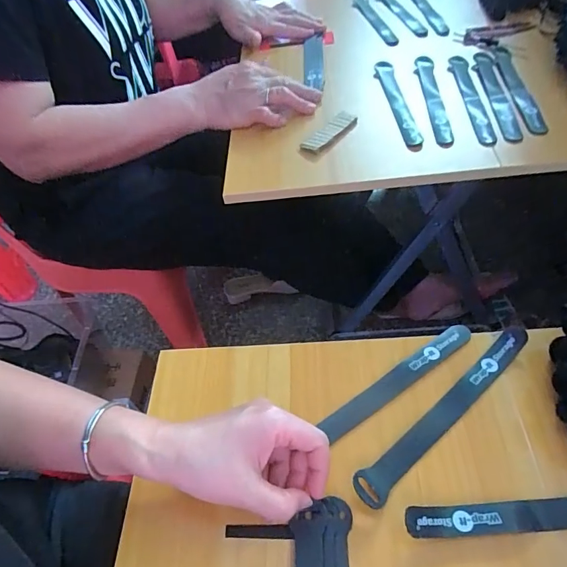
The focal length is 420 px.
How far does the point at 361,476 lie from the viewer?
0.289 m

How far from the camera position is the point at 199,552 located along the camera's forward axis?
27.7 cm

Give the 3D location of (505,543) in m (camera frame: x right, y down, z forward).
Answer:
(0.145, 0.171, 0.262)

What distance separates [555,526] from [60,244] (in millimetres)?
774

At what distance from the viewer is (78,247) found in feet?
2.419

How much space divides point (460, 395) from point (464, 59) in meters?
0.562

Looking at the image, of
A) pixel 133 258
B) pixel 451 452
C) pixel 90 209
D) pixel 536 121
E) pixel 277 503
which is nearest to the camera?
pixel 277 503

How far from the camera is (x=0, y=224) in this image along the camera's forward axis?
766mm

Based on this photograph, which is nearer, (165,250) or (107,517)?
(107,517)

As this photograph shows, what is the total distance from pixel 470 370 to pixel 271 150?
0.351m

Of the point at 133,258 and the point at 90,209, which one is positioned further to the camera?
the point at 133,258

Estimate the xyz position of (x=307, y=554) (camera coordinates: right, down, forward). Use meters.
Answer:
(0.016, 0.182, 0.266)

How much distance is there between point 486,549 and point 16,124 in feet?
2.113

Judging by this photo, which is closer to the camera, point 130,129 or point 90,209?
point 130,129

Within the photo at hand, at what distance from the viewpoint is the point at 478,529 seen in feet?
0.869

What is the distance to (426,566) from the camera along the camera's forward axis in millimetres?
256

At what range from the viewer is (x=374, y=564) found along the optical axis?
0.258 m

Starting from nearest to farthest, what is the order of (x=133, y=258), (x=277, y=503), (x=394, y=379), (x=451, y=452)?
(x=277, y=503) → (x=451, y=452) → (x=394, y=379) → (x=133, y=258)

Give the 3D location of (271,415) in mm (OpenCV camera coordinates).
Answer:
(-8, 88, 269)

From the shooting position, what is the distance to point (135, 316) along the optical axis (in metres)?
1.087

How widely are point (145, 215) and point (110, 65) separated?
21.0cm

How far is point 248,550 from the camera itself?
27.2cm

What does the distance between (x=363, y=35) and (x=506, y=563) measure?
31.90 inches
